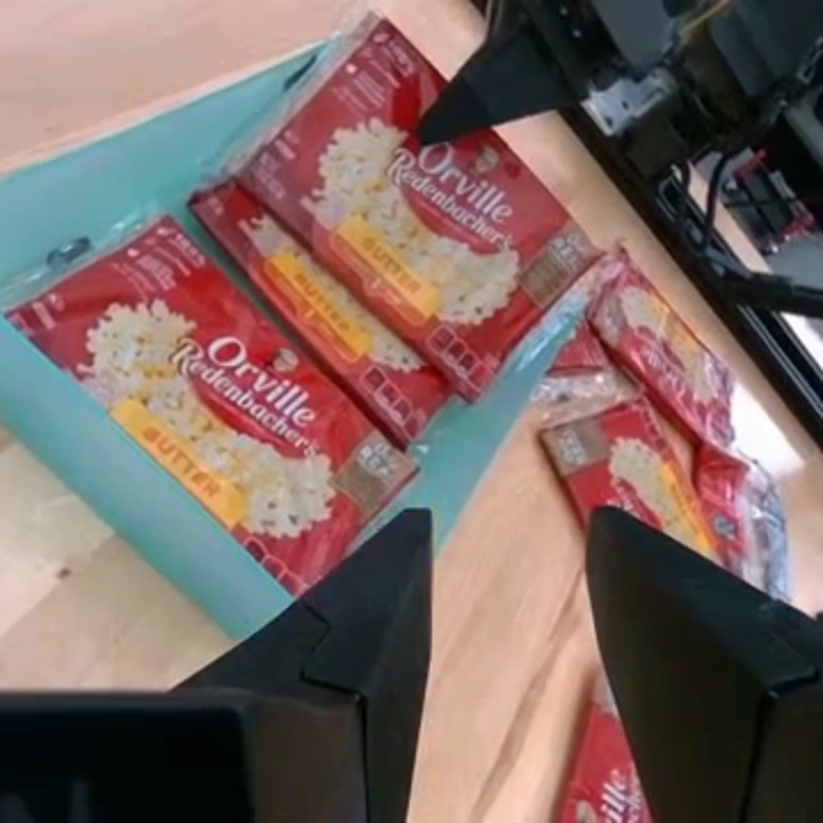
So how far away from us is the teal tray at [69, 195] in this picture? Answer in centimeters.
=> 25.7 cm.
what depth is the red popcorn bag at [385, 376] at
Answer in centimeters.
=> About 35.3 cm from the camera.
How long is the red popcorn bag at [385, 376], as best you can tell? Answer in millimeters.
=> Looks like 145 mm.
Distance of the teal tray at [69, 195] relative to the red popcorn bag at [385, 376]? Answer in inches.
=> Roughly 6.0 in in a straight line.
